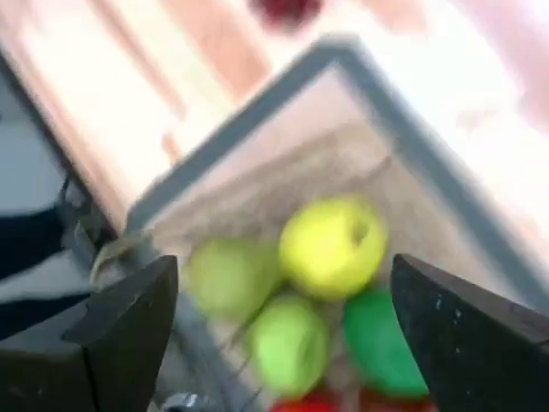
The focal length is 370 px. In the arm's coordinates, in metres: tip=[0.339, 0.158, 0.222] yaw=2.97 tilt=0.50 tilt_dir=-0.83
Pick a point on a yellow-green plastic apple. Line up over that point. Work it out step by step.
Yellow-green plastic apple: at (333, 240)
Going straight down, the gripper lands at: (356, 220)
Gap right in the picture ≈ -0.015 m
Gap up in the picture ≈ -0.014 m
Picture right, in the arm's axes = (cos(yaw), sin(yaw)) = (cos(2.97), sin(2.97)) = (-0.985, 0.171)
Picture up, in the arm's axes = (-sin(yaw), cos(yaw)) = (-0.171, -0.985)
Move = gap right × picture right + gap up × picture up = -0.015 × (-0.985, 0.171) + (-0.014) × (-0.171, -0.985) = (0.017, 0.011) m
New position = tip + move = (0.339, 0.158) + (0.017, 0.011) = (0.356, 0.169) m
Distance to move = √(0.017² + 0.011²) = 0.02025 m
Lined up before moving (within 0.02 m)? 0.02025 ≥ 0.02, so no
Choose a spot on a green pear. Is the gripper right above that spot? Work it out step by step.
Green pear: at (235, 270)
Going straight down, the gripper lands at: (356, 220)
Gap right in the picture ≈ -0.089 m
Gap up in the picture ≈ -0.041 m
Picture right, in the arm's axes = (cos(yaw), sin(yaw)) = (cos(2.97), sin(2.97)) = (-0.985, 0.171)
Picture up, in the arm's axes = (-sin(yaw), cos(yaw)) = (-0.171, -0.985)
Move = gap right × picture right + gap up × picture up = -0.089 × (-0.985, 0.171) + (-0.041) × (-0.171, -0.985) = (0.095, 0.025) m
New position = tip + move = (0.339, 0.158) + (0.095, 0.025) = (0.434, 0.183) m
Distance to move = √(0.095² + 0.025²) = 0.098 m
Lined up (within 0.02 m)? 0.098 ≥ 0.02, so no
